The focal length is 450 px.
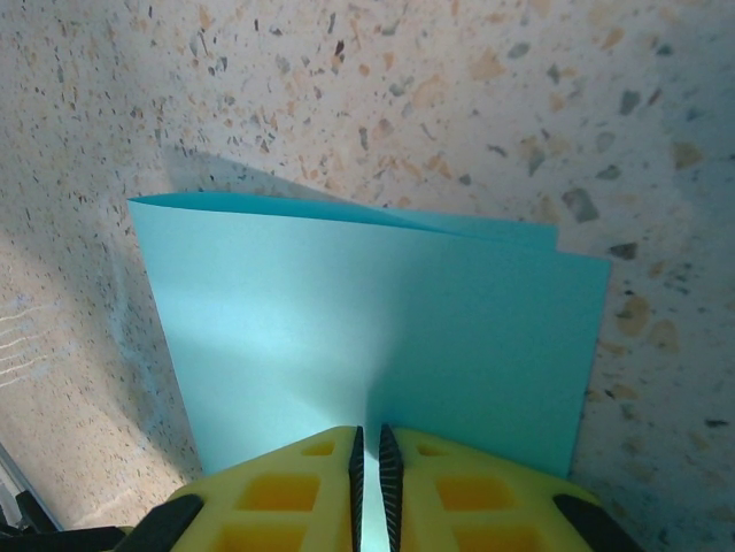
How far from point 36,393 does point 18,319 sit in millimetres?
61

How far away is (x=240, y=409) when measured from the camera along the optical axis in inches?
4.71

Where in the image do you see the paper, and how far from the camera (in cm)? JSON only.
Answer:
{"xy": [379, 334], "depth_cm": 8.2}

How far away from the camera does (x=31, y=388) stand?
11.65 inches

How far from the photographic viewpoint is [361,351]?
0.09 meters

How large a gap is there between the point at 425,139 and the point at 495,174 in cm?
1.2

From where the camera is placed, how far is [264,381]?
10.8cm

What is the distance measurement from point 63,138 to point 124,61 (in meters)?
0.05

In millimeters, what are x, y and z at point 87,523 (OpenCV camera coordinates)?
(-197, 170, 312)

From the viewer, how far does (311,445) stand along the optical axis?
0.262 feet

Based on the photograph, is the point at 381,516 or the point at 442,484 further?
the point at 381,516

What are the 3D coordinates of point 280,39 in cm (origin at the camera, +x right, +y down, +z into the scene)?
(-1.6, -4.3, 7.9)

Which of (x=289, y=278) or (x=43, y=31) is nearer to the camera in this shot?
(x=289, y=278)

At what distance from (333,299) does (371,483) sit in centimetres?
4.4

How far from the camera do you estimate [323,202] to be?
0.278 ft

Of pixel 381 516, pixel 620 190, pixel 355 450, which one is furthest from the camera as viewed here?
pixel 381 516

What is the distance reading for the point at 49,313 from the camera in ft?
0.72

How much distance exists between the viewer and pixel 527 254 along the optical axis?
0.06 metres
